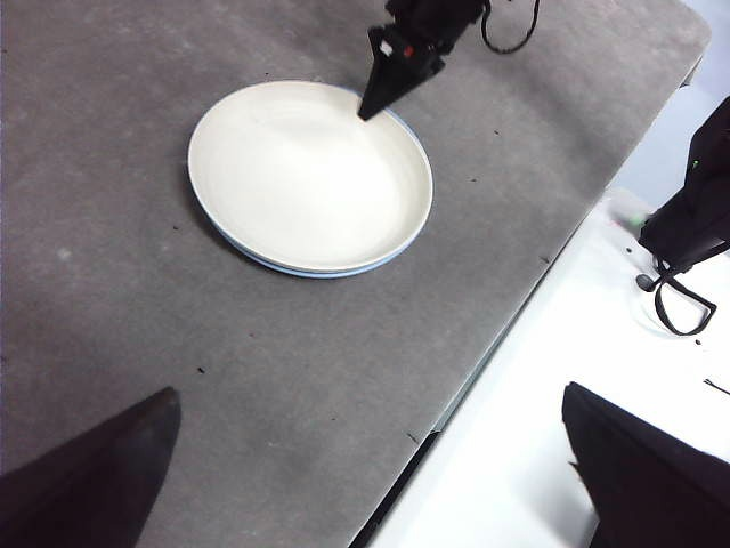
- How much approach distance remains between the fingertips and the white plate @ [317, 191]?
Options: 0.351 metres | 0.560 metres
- 0.351 metres
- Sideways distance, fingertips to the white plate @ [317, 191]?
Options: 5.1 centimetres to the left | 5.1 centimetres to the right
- 5.1 centimetres to the left
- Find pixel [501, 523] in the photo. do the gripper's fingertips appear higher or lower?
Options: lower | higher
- higher
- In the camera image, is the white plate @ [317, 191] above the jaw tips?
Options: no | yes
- yes
